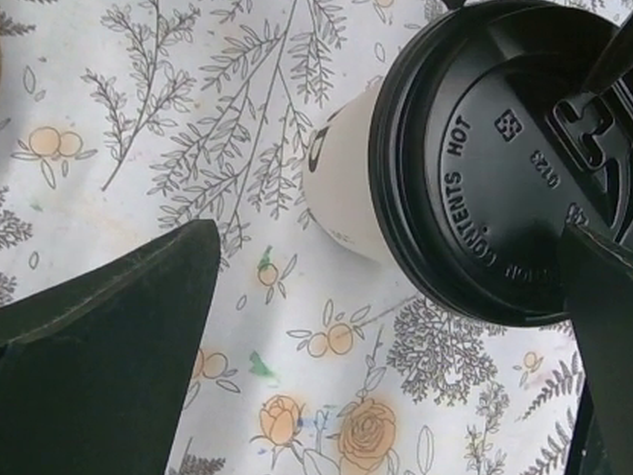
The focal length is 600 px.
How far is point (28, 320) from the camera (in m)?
0.084
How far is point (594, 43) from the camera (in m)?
0.157
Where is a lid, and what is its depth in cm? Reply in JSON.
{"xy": [492, 153], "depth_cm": 14.7}
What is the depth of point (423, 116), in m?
0.141
